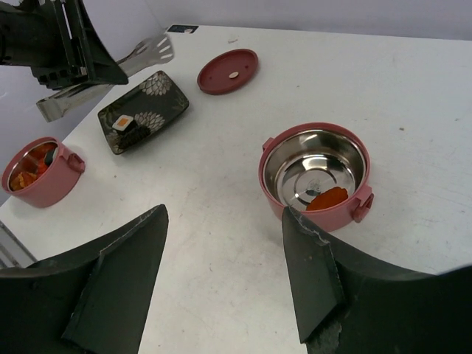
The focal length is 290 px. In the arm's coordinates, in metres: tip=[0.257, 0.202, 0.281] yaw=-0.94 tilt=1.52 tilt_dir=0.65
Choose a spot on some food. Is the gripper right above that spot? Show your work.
Food: at (335, 195)
Spot straight below the gripper: (300, 316)
Gap right in the picture: about 0.070 m
Gap up in the picture: about 0.145 m
Picture right, in the arm's axes = (cos(yaw), sin(yaw)) = (cos(-0.94), sin(-0.94)) = (0.590, -0.808)
Picture up, in the arm's axes = (-sin(yaw), cos(yaw)) = (0.808, 0.590)
Move = gap right * picture right + gap up * picture up = 0.070 * (0.590, -0.808) + 0.145 * (0.808, 0.590) = (0.158, 0.029) m
New position = tip + move = (0.257, 0.202) + (0.158, 0.029) = (0.415, 0.231) m
Distance to move = sqrt(0.158^2 + 0.029^2) = 0.161 m
Lined up (within 0.02 m)? 0.161 >= 0.02, so no
